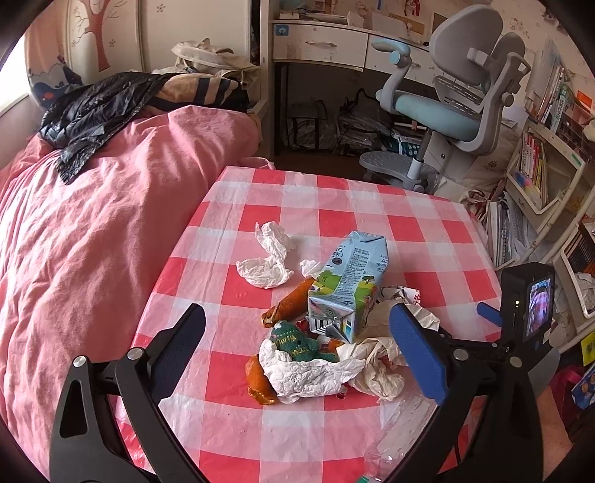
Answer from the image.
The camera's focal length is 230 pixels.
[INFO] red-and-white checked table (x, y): (416, 237)
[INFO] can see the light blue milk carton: true
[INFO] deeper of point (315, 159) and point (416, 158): point (315, 159)
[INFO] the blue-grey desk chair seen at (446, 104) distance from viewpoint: 473 millimetres
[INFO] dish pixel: not in frame
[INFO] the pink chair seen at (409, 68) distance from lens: not in the image
